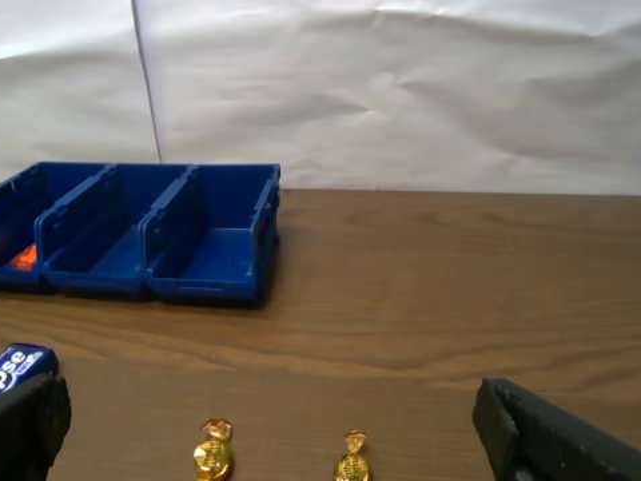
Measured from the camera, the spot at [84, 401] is 294 mm away.
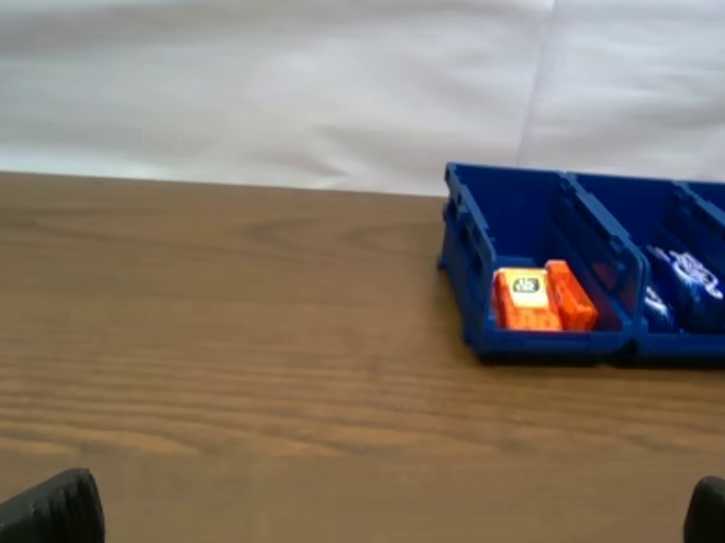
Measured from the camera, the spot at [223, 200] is 570 mm away.
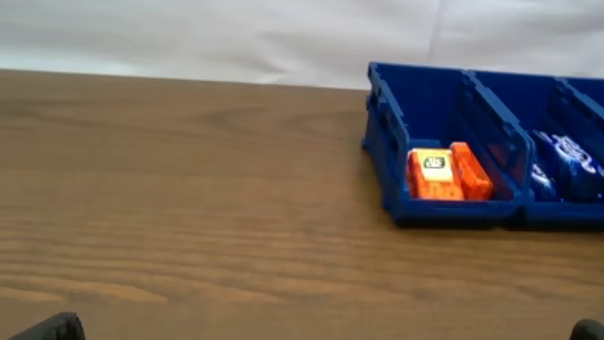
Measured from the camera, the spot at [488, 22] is 579 mm away.
